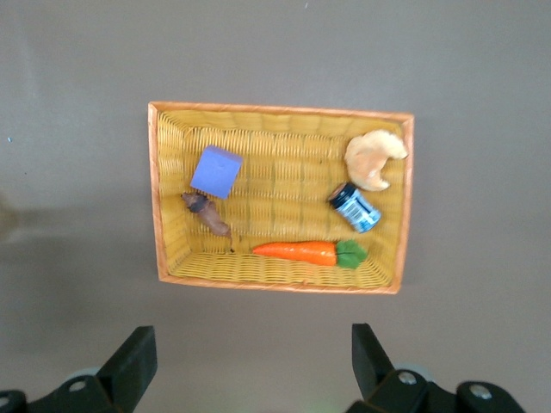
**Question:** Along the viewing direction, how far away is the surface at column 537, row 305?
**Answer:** About 23.6 in.

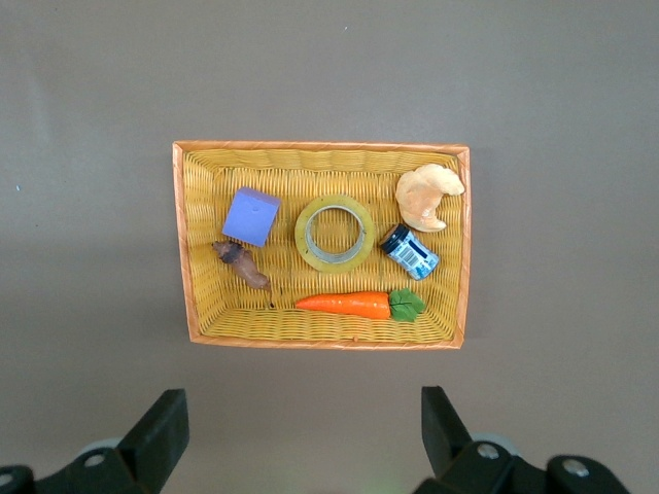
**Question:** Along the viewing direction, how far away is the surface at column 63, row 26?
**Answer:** About 22.0 in.

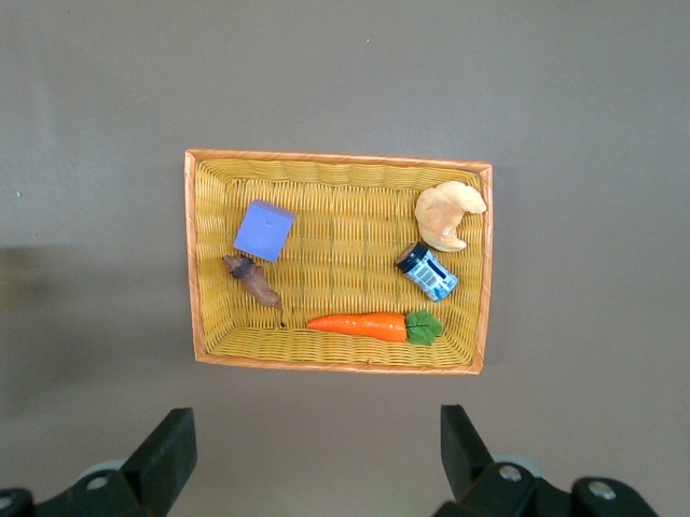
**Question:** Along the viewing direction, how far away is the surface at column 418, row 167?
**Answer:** About 20.8 in.

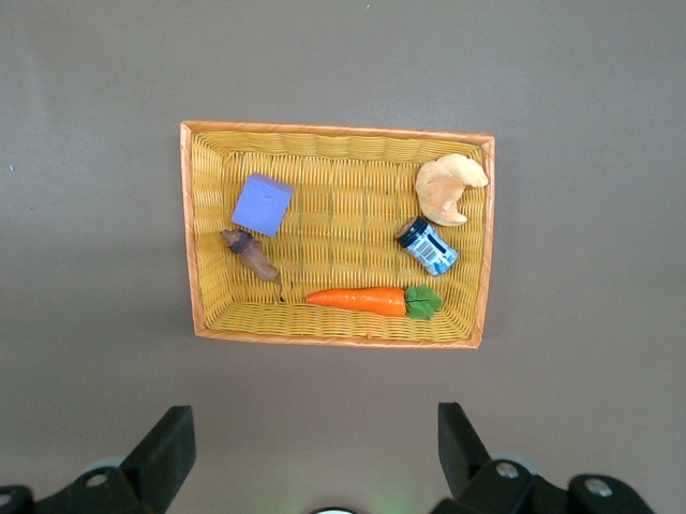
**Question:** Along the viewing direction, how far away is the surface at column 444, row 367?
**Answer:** About 25.0 in.

